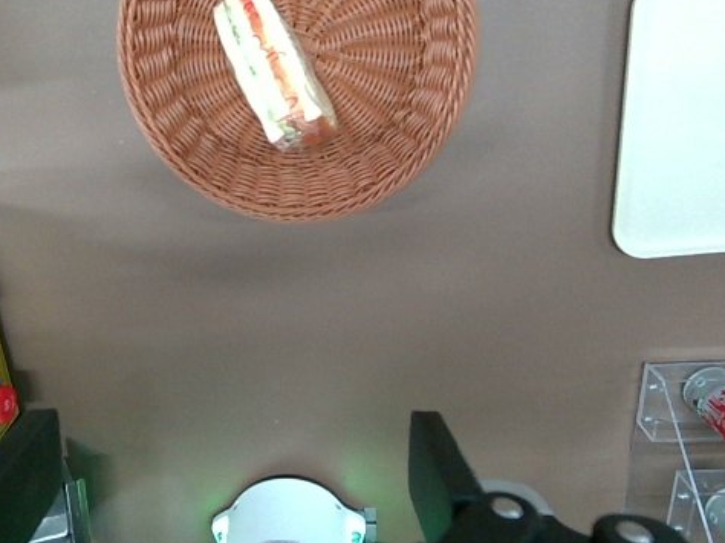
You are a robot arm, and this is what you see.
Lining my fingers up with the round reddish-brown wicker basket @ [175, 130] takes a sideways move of 8.3 centimeters left.
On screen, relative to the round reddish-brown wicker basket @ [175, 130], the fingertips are lower.
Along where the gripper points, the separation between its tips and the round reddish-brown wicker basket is 38.4 centimeters.
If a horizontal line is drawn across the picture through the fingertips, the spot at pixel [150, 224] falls above it.
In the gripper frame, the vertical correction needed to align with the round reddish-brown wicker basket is 7.8 centimeters up.
